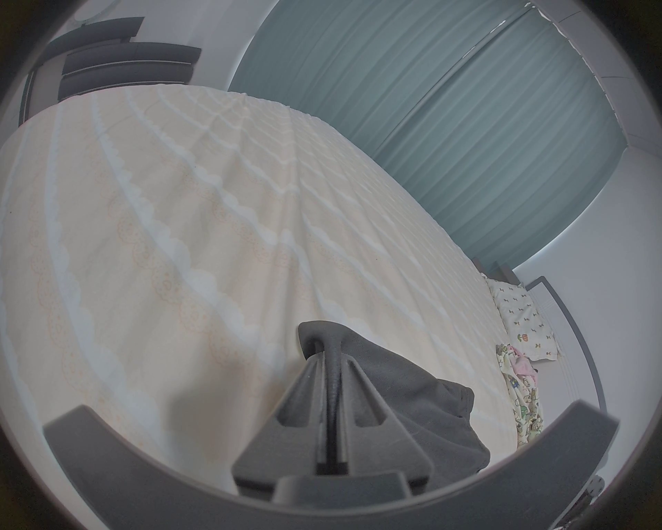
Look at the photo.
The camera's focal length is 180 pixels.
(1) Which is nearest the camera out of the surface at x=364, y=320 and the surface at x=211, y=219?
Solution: The surface at x=211, y=219.
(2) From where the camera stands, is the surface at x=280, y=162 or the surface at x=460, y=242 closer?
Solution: The surface at x=280, y=162.
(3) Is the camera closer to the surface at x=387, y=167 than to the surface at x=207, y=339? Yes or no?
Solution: No.
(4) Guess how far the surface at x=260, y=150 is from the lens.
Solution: 9.7 inches.
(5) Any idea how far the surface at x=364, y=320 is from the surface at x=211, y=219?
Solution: 6.5 inches.
